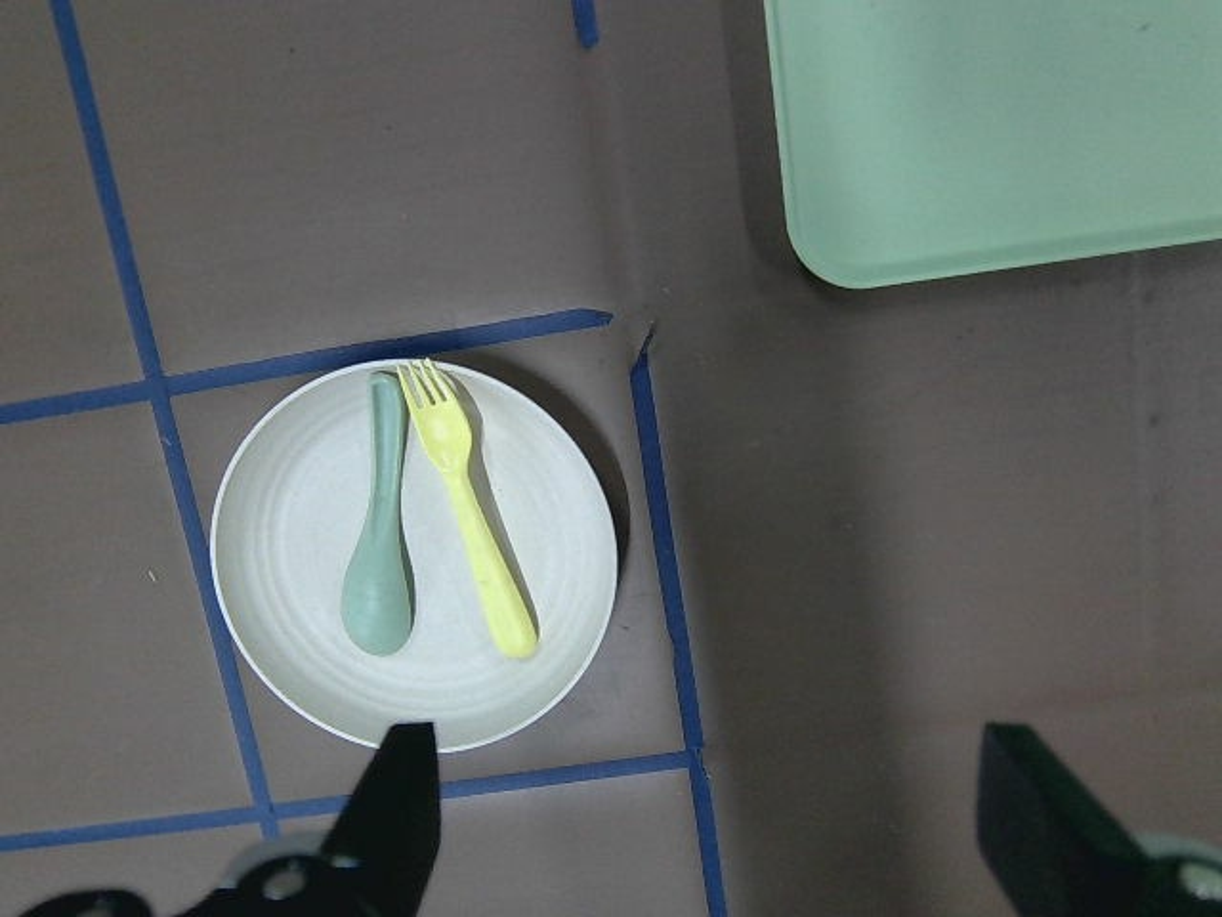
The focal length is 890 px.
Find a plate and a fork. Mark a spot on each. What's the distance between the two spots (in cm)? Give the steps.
Plate: at (294, 488), depth: about 45.1 cm
Fork: at (440, 419), depth: about 42.6 cm
Offset in the image plane: about 8.6 cm
Depth offset = 45.1 - 42.6 = 2.5 cm
Straight-line distance = sqrt(offset in the image plane^2 + depth offset^2) = sqrt(8.6^2 + 2.5^2) = 9.0 cm
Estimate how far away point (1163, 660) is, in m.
0.46
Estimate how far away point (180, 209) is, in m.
0.43
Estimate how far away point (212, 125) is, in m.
0.42
